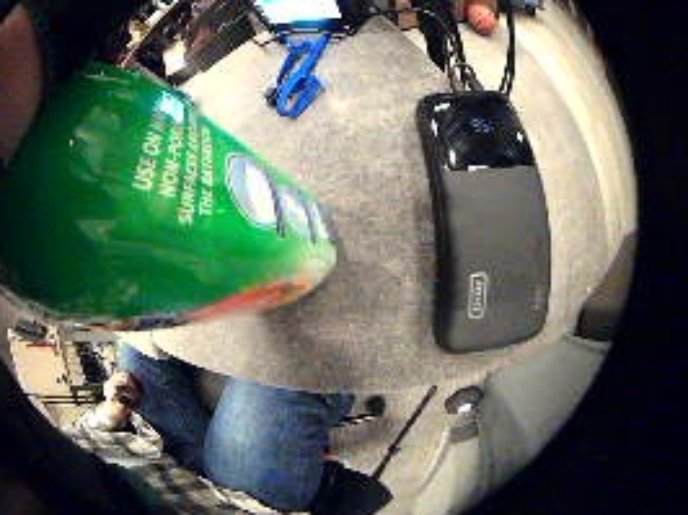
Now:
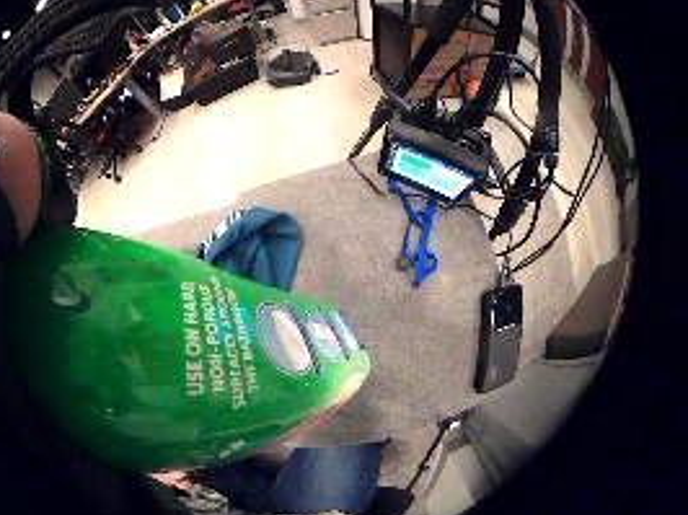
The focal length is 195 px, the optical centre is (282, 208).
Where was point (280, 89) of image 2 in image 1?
hidden
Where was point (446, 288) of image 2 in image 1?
[343, 116]
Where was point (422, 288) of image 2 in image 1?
[301, 120]
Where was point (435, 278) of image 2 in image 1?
[323, 105]
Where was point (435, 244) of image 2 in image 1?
[325, 70]
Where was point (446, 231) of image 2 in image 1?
[344, 55]
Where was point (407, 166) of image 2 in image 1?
[274, 2]
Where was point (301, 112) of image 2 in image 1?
hidden
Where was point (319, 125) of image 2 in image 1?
hidden
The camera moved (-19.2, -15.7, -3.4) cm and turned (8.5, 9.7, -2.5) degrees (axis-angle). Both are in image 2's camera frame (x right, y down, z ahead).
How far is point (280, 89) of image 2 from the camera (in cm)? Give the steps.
In image 1: hidden, so can't triangulate
Depth ≈ 126.7 cm
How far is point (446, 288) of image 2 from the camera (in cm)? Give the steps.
In image 1: (343, 116)
Lens distortion: too large to triangulate
Depth ≈ 19.6 cm
